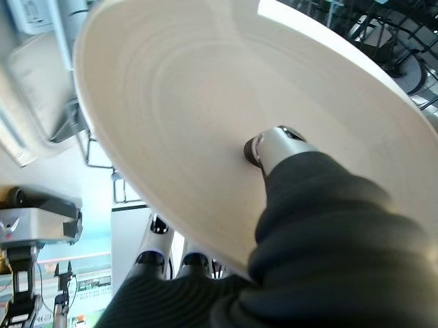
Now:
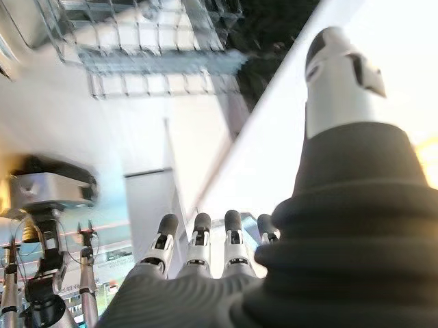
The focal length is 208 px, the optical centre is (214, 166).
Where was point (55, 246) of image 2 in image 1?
[27, 288]
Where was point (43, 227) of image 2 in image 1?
[18, 266]
